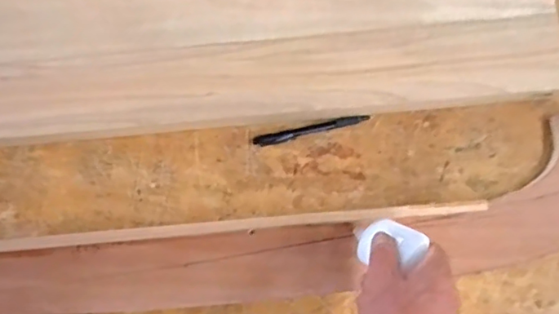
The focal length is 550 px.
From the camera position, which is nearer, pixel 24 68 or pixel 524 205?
pixel 24 68

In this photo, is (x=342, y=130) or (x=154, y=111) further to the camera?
(x=342, y=130)

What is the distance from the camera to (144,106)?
570 mm

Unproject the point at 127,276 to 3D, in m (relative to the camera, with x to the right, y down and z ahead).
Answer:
(-0.158, 0.125, 0.565)

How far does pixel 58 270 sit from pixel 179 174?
16.3 centimetres

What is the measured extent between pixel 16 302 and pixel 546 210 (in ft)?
1.854

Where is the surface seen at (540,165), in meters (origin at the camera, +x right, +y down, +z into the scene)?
(0.283, 0.008, 0.668)

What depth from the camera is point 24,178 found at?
0.578 metres

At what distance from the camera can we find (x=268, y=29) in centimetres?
60.0

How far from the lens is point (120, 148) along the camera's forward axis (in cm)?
60.4

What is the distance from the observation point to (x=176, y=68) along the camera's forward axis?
0.577m

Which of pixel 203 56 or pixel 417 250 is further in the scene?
pixel 203 56

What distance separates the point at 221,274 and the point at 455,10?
14.94 inches

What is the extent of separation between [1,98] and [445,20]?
1.588 ft

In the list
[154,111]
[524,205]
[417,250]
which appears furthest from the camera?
[524,205]

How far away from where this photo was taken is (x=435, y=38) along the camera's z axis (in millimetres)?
629

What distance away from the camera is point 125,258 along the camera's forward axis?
0.565 metres

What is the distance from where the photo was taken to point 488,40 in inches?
25.10

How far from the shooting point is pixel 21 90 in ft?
1.795

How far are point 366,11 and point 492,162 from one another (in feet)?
0.725

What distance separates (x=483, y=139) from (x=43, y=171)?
1.620 ft

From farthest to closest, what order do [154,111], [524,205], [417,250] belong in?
[524,205]
[154,111]
[417,250]

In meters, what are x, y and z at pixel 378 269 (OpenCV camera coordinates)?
(0.082, 0.096, 0.503)
